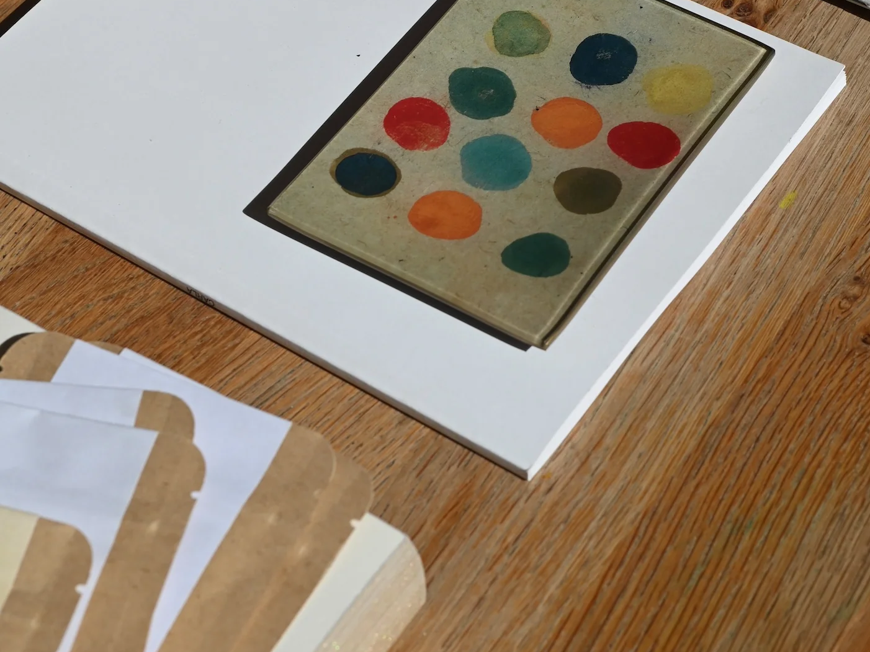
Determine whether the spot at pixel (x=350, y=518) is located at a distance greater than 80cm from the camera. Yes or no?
No.

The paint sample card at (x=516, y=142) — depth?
Approximately 56.1cm.

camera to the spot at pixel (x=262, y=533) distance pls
49.8cm from the camera.

